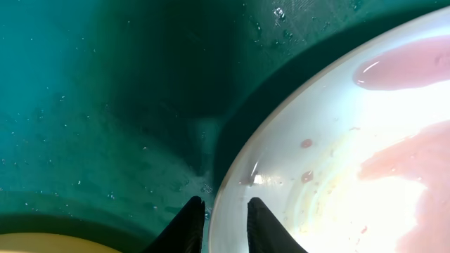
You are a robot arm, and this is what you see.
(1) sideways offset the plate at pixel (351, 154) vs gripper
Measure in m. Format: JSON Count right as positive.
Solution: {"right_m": 0.056}
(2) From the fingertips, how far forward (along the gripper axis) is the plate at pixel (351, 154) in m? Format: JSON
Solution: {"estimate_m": 0.013}
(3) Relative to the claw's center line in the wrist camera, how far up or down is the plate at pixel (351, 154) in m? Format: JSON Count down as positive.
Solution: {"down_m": -0.018}
